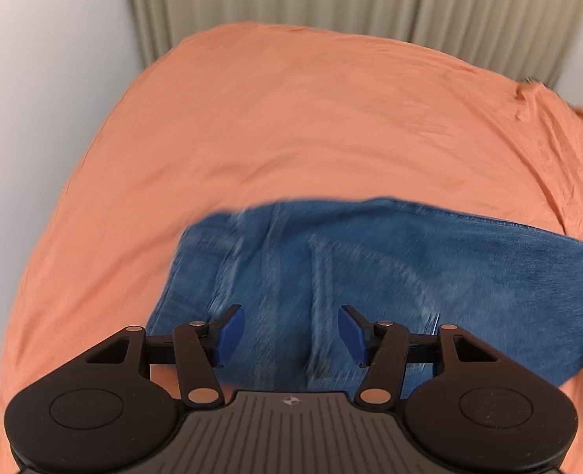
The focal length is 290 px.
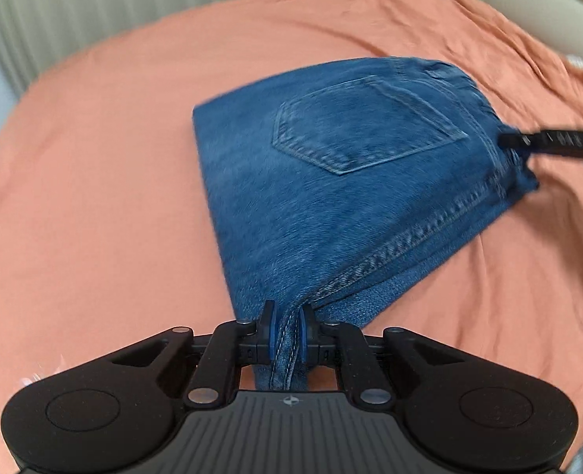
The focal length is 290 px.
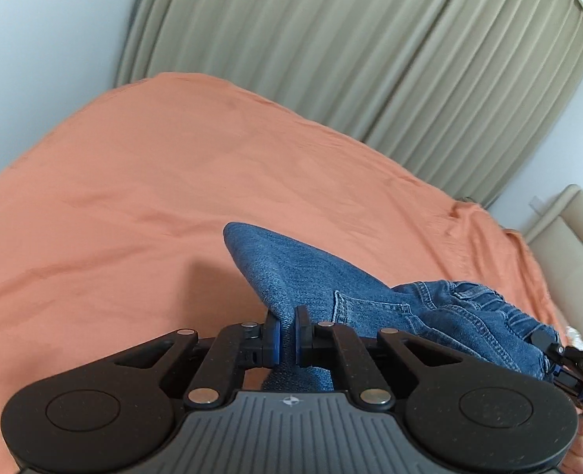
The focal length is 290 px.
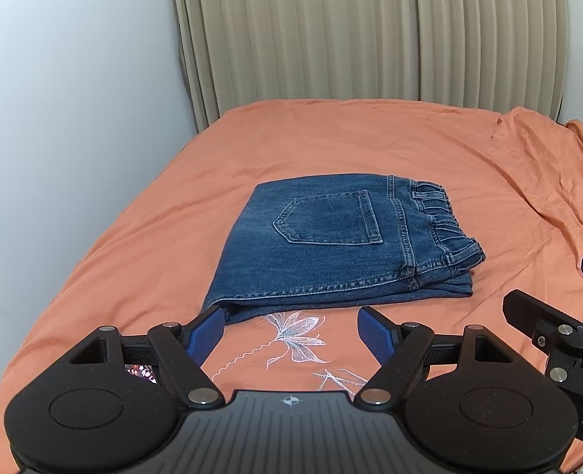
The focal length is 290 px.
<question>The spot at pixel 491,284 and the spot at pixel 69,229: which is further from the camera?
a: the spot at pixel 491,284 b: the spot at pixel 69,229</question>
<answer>b</answer>
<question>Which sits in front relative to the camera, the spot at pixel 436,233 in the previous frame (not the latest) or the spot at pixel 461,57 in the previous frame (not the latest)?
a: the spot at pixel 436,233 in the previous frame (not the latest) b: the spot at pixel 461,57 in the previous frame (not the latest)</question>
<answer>a</answer>
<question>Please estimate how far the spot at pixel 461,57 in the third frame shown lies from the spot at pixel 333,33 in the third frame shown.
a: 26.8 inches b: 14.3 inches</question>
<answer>a</answer>
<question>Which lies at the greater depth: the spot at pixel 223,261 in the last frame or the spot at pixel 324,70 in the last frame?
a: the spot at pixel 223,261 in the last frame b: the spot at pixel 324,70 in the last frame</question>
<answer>b</answer>
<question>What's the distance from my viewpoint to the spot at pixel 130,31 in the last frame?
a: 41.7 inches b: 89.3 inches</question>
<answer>a</answer>
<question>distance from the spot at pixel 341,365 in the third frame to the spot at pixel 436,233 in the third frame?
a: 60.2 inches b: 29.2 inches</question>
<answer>b</answer>
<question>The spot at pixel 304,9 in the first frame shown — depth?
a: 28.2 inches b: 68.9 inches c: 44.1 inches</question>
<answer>c</answer>
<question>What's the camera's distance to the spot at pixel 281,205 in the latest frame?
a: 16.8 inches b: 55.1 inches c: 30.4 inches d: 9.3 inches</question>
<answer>a</answer>
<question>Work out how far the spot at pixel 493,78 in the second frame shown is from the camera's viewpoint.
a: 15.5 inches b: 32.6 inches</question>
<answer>a</answer>
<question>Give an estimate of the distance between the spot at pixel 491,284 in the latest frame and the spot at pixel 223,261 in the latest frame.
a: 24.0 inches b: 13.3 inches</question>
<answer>b</answer>
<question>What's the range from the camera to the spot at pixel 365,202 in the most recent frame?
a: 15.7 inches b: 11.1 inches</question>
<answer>a</answer>
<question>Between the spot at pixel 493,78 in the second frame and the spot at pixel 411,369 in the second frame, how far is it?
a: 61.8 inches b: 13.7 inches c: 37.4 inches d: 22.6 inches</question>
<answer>d</answer>
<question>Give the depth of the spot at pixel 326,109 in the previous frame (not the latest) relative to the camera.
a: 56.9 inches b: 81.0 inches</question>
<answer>a</answer>
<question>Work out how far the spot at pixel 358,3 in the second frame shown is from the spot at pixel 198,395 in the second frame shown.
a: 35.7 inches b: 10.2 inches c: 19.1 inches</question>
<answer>a</answer>
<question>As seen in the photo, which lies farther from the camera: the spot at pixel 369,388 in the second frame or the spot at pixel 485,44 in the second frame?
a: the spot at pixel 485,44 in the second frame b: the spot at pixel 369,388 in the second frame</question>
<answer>a</answer>
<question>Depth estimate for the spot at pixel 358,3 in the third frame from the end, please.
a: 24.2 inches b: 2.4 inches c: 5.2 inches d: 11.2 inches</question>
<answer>a</answer>
